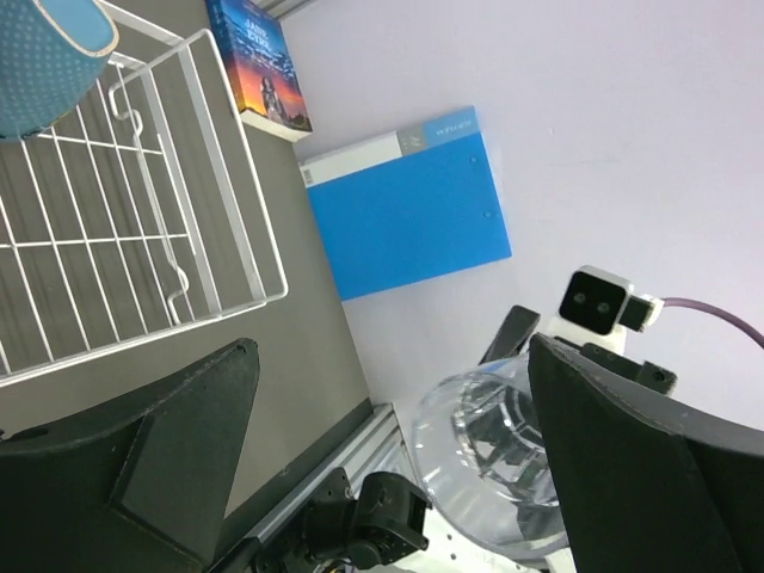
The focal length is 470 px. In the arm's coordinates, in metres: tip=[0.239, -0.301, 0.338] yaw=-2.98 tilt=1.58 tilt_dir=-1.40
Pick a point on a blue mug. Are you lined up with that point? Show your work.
Blue mug: at (56, 42)
Spot straight below the gripper: left of the picture
Offset right in the picture ≈ -0.107 m (measured in the arm's xy plane; from this camera angle, the point appears right of the landing spot)
Offset up in the picture ≈ 0.201 m
Picture right, in the arm's axes = (cos(yaw), sin(yaw)) = (cos(-2.98), sin(-2.98)) = (-0.987, -0.161)
Picture up, in the arm's axes = (-sin(yaw), cos(yaw)) = (0.161, -0.987)
Move = offset right * picture right + offset up * picture up = -0.107 * (-0.987, -0.161) + 0.201 * (0.161, -0.987) = (0.138, -0.181) m
Goal = tip + move = (0.239, -0.301) + (0.138, -0.181) = (0.377, -0.482) m
Distance to move = sqrt(0.138^2 + (-0.181)^2) = 0.228 m
Lined up (within 0.02 m)? 0.228 >= 0.02, so no
